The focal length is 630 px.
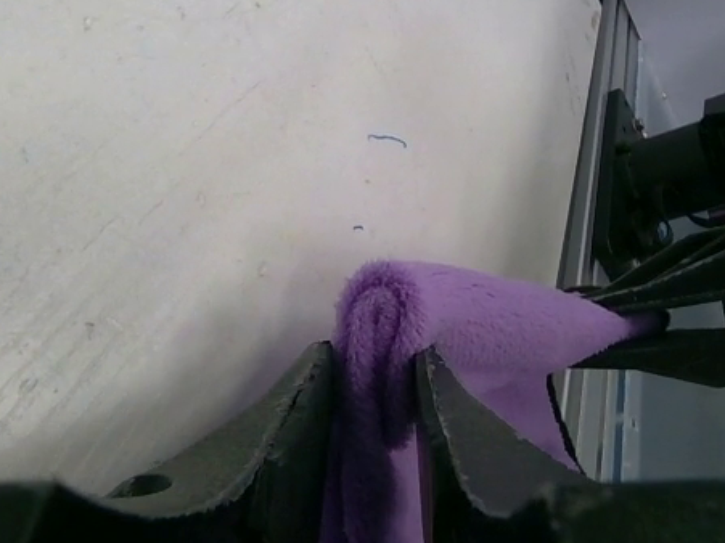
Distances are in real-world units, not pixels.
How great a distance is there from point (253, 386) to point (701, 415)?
0.444m

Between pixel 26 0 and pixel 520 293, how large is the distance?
13.8 cm

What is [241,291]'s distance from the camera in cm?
16.4

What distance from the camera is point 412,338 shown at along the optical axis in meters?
0.140

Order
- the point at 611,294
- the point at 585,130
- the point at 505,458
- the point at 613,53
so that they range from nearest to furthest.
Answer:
the point at 505,458
the point at 611,294
the point at 585,130
the point at 613,53

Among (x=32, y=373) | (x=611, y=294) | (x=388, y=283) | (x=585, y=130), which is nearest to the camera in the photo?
(x=32, y=373)

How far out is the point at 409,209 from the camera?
23.5 centimetres

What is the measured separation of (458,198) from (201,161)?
5.21 inches

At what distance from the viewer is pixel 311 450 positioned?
112 mm

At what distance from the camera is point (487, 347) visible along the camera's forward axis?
0.163m

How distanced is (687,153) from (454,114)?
212 mm

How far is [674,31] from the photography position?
2.092 feet

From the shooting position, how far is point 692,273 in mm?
189

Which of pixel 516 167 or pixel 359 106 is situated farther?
pixel 516 167

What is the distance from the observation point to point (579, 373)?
31.8 cm

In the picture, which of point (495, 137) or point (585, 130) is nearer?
point (495, 137)

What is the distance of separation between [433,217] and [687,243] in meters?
0.098

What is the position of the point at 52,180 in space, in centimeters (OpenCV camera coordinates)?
(-6.4, -1.9, 13.3)

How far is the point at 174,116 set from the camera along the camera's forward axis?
160 mm

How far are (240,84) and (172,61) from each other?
0.022m

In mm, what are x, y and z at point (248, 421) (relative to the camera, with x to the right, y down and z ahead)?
(-17, 23, 98)

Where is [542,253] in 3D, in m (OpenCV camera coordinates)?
(0.095, -0.010, 0.324)
